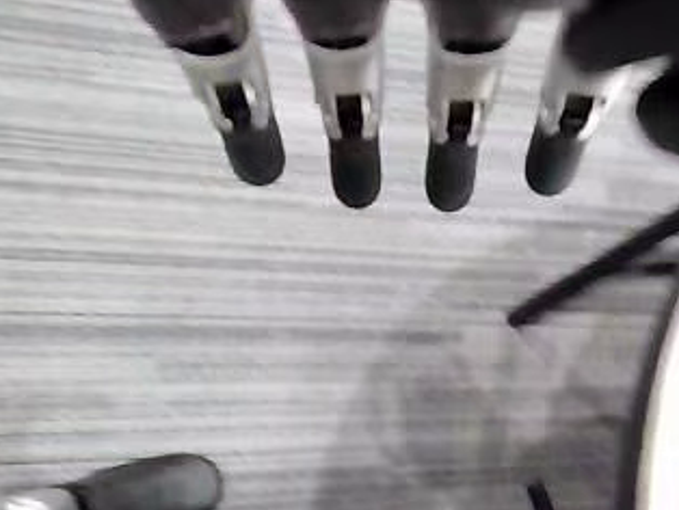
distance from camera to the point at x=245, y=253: 0.665 m
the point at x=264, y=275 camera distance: 0.659 m
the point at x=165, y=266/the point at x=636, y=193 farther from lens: the point at x=636, y=193
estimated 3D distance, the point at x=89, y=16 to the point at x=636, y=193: 0.643 m
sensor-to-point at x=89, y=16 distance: 0.741 m
